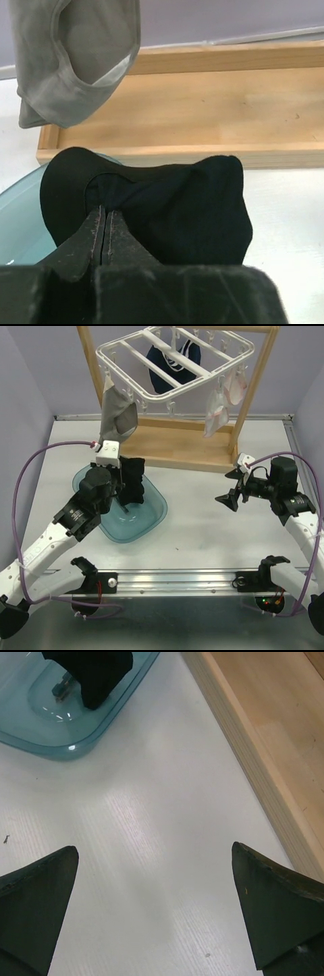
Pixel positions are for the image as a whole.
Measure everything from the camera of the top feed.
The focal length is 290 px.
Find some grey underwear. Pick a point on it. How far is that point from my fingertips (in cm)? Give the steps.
Where the fingertips would meet: at (107, 212), depth ~ 14.9 cm
Grey underwear: at (76, 59), depth ~ 28.8 cm
Forward = object depth - fingertip depth = 28.8 - 14.9 = 13.9 cm
Right of the fingertips ~ -3.7 cm
Down from the fingertips ~ -13.8 cm
Distance = sqrt(forward**2 + right**2 + down**2) = sqrt(13.9**2 + (-3.7)**2 + (-13.8)**2) = 19.9 cm
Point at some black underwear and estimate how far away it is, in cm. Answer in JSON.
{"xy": [176, 214], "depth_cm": 16.6}
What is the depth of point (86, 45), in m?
0.278
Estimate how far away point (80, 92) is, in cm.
30.3
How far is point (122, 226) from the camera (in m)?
0.112
